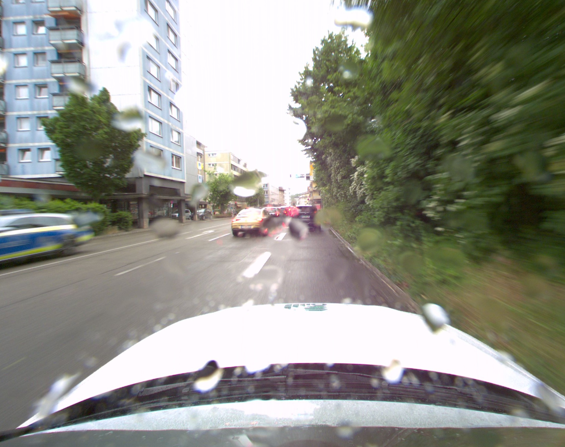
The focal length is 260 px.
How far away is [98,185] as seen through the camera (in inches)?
785

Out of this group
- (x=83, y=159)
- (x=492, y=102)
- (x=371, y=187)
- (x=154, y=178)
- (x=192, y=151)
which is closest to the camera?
(x=492, y=102)

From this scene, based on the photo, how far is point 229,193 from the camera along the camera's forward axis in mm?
46427

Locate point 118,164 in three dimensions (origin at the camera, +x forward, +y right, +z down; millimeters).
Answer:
(19203, -11578, -4215)

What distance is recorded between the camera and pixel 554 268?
8.64ft

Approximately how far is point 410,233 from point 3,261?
10361mm

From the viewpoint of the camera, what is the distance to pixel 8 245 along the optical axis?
7767 millimetres

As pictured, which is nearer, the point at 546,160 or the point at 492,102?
the point at 546,160

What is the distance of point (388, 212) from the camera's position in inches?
240

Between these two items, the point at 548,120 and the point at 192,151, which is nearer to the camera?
the point at 548,120

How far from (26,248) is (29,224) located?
0.69m

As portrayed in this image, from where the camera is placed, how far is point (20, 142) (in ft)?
79.6

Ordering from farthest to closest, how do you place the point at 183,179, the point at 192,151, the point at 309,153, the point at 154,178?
the point at 192,151, the point at 183,179, the point at 154,178, the point at 309,153

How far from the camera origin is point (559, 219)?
2251mm

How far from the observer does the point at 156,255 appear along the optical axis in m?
8.85

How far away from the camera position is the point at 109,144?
60.2 feet

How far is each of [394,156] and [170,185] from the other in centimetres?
2683

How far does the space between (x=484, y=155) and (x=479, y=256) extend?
5.06 ft

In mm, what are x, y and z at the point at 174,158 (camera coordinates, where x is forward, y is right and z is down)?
(29353, -11776, -7125)

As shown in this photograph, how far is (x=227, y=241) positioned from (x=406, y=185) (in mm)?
8473

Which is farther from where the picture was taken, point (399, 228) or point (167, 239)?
point (167, 239)

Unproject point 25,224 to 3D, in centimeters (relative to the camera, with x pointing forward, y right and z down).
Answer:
(822, -744, -2)

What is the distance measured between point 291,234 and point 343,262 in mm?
6794
